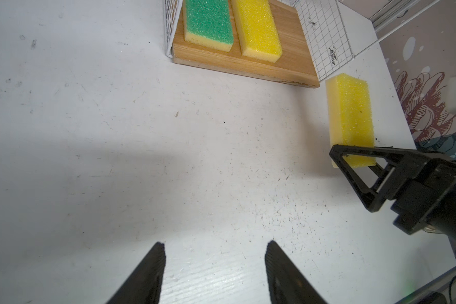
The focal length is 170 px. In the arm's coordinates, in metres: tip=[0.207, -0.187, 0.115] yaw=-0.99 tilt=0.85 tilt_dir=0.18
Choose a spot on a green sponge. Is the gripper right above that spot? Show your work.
Green sponge: at (206, 14)
Where the gripper would land: (172, 229)
Offset right in the picture ~ 0.023 m
Offset up in the picture ~ 0.260 m
Picture right, in the arm's axes = (cos(yaw), sin(yaw)) = (cos(-0.99), sin(-0.99)) = (0.549, -0.836)
Picture up, in the arm's axes = (-sin(yaw), cos(yaw)) = (0.836, 0.549)
Move = offset right * picture right + offset up * picture up = 0.023 * (0.549, -0.836) + 0.260 * (0.836, 0.549) = (0.230, 0.124) m
Goal = tip + move = (0.207, -0.187) + (0.230, 0.124) = (0.437, -0.063) m
Length of the move = sqrt(0.230**2 + 0.124**2) = 0.261 m
Lined up (within 0.02 m)? 0.261 >= 0.02, so no
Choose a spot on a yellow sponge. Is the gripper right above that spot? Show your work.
Yellow sponge: at (255, 26)
Where the gripper would land: (172, 229)
Offset right in the picture ~ 0.106 m
Offset up in the picture ~ 0.281 m
Picture right, in the arm's axes = (cos(yaw), sin(yaw)) = (cos(-0.99), sin(-0.99)) = (0.549, -0.836)
Picture up, in the arm's axes = (-sin(yaw), cos(yaw)) = (0.836, 0.549)
Move = offset right * picture right + offset up * picture up = 0.106 * (0.549, -0.836) + 0.281 * (0.836, 0.549) = (0.293, 0.066) m
Goal = tip + move = (0.207, -0.187) + (0.293, 0.066) = (0.500, -0.121) m
Length of the move = sqrt(0.293**2 + 0.066**2) = 0.300 m
Lined up (within 0.02 m)? 0.300 >= 0.02, so no
